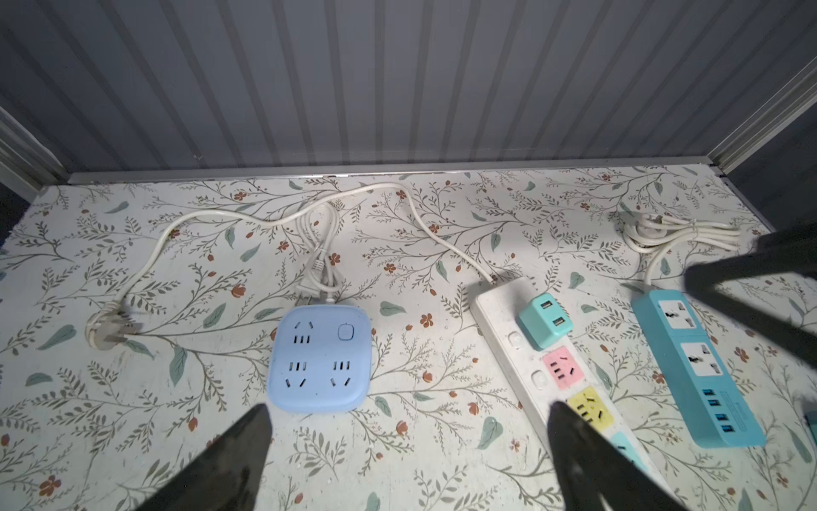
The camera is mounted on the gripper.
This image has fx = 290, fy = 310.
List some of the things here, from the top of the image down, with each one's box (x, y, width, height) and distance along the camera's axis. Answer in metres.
1. white long power strip: [471, 277, 202, 218], 0.329 m
2. teal power strip: [632, 290, 134, 158], 0.292 m
3. blue square power strip: [267, 304, 105, 109], 0.285 m

